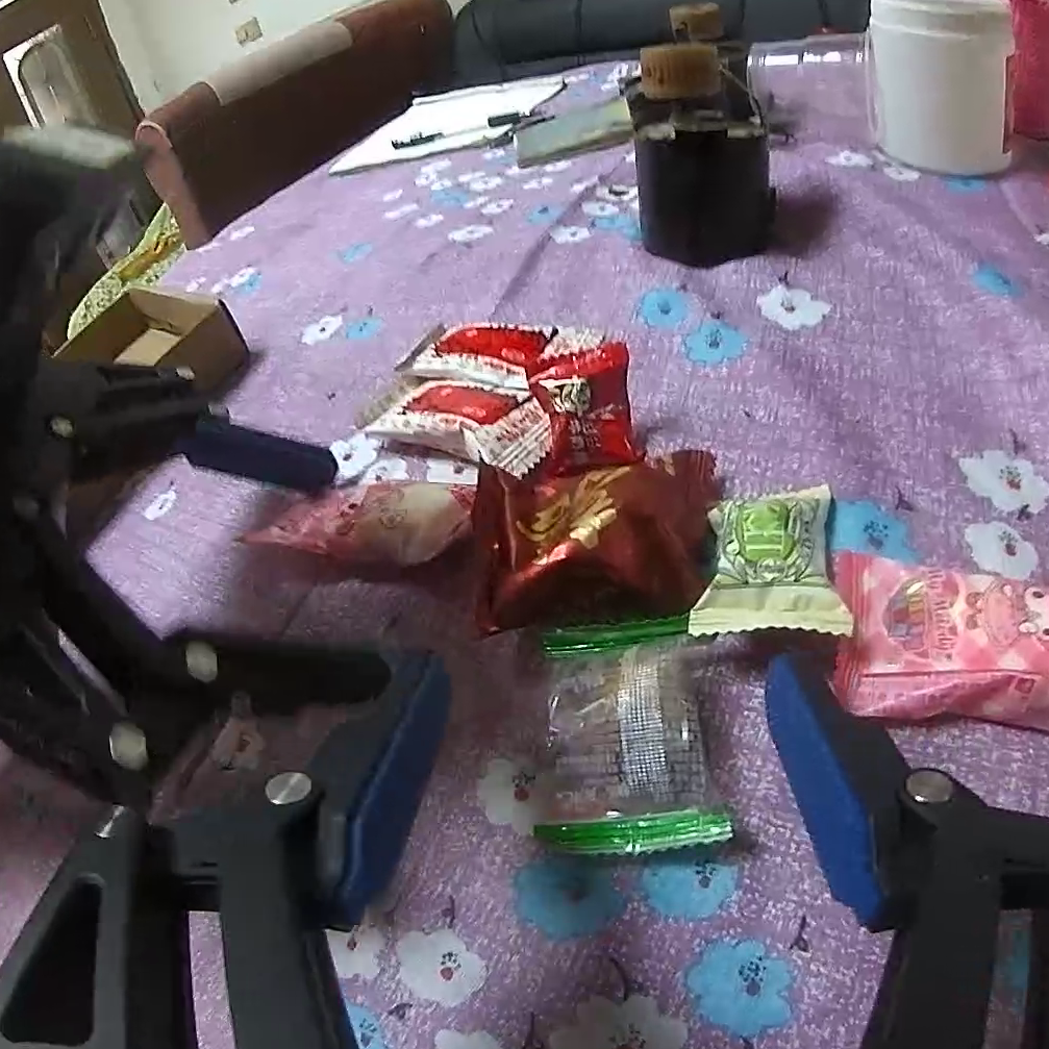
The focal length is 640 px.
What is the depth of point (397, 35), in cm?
137.2
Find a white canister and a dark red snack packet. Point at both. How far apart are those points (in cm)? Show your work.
White canister: at (939, 46), depth ≈ 23.5 cm
Dark red snack packet: at (603, 544), depth ≈ 14.5 cm
Offset across the image ≈ 29.2 cm
Depth offset = 23.5 − 14.5 = 9.0 cm
Total distance = √(offset across the image² + depth offset²) = √(29.2² + 9.0²) = 30.6 cm
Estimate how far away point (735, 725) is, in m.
0.134
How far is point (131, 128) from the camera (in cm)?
218.6
